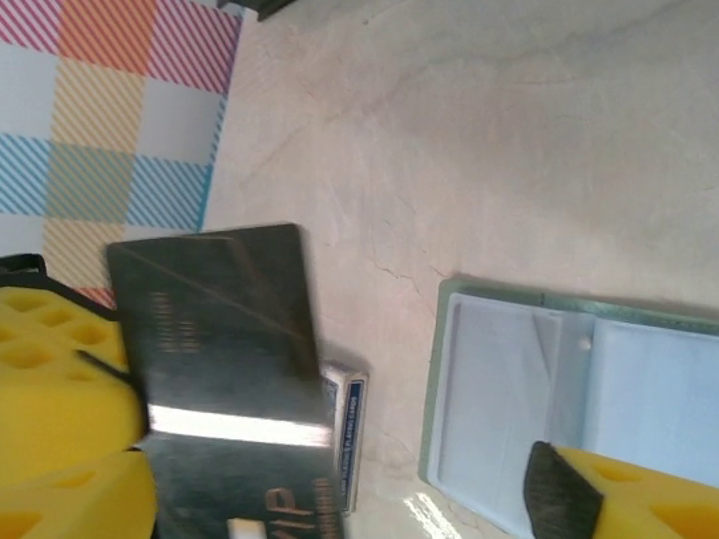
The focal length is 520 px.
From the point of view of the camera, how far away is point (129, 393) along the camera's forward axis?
0.121m

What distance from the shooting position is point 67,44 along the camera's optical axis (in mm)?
511

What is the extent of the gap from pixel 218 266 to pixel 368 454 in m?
0.237

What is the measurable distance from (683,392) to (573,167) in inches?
3.69

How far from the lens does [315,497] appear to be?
0.114m

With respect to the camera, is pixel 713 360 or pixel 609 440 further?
pixel 609 440

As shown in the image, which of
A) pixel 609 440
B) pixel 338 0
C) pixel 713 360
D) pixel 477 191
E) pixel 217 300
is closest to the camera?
pixel 217 300

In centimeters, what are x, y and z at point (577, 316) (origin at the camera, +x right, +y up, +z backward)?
(8.2, -1.8, -20.0)

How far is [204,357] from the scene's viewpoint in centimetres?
11.5

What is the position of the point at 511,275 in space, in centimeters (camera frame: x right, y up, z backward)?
(6.7, -0.3, -23.6)

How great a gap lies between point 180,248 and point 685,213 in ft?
0.533

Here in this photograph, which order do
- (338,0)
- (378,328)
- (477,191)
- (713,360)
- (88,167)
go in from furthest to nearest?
(88,167) > (338,0) > (378,328) > (477,191) > (713,360)

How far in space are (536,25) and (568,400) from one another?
0.159 metres

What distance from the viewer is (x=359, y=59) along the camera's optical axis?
0.348 m

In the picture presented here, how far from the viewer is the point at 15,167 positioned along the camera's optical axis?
0.532 metres

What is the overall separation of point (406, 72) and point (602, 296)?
17.6cm

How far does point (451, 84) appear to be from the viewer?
275mm

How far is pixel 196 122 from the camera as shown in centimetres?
61.1

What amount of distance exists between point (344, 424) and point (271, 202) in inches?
8.45

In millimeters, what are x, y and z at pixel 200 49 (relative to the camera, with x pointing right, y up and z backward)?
(-179, 247, -580)

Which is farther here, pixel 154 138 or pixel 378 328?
pixel 154 138

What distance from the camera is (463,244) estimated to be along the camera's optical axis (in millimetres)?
261

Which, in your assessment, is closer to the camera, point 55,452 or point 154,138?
point 55,452
